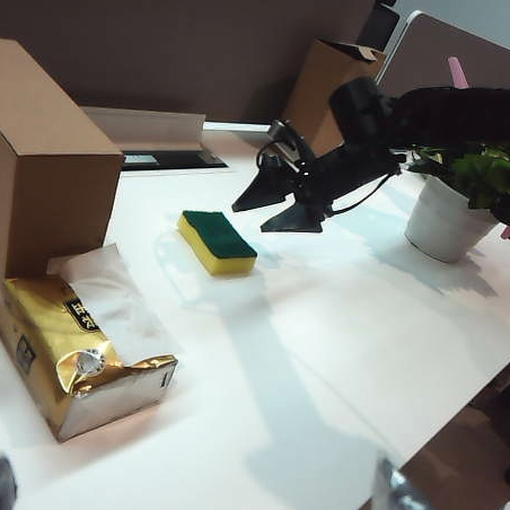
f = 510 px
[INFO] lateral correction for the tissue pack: Left
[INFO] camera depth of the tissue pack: 40.0 cm
